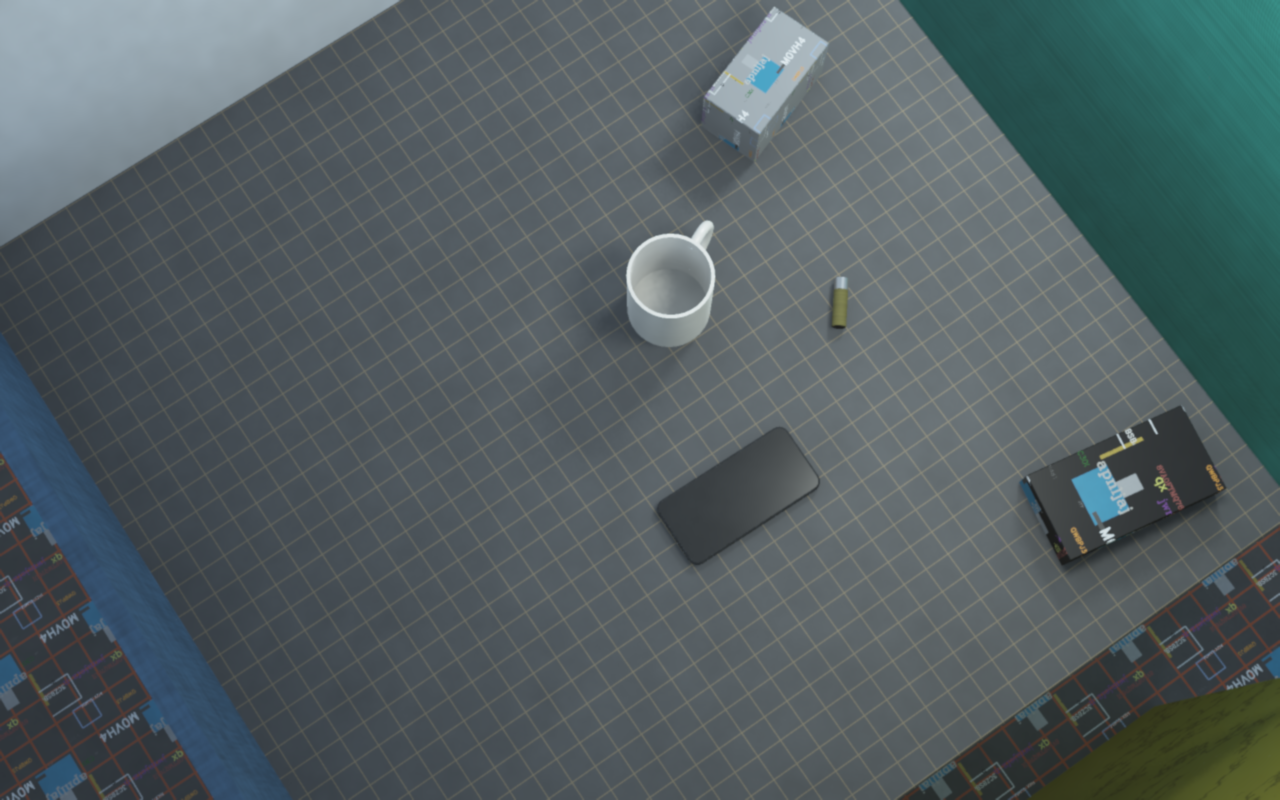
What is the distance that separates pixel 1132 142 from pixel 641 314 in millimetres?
751

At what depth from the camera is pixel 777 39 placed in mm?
1734

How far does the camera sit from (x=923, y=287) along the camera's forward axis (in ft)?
5.749

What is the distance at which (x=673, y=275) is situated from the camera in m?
1.750

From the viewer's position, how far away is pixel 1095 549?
1.668 metres

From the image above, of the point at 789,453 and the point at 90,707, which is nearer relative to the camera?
the point at 789,453

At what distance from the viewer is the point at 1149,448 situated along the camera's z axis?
167.9 centimetres

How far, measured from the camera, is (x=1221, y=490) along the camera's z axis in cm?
167.0

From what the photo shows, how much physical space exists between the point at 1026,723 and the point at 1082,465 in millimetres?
938

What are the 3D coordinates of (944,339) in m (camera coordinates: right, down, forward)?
(0.300, -0.060, 1.740)

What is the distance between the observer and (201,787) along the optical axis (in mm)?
2490

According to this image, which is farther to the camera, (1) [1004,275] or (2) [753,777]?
(1) [1004,275]

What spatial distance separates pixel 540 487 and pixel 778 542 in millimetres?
235

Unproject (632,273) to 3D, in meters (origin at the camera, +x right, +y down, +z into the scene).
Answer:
(-0.007, -0.121, 1.684)

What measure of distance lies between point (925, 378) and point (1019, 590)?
0.224 m

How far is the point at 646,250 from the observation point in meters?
1.672
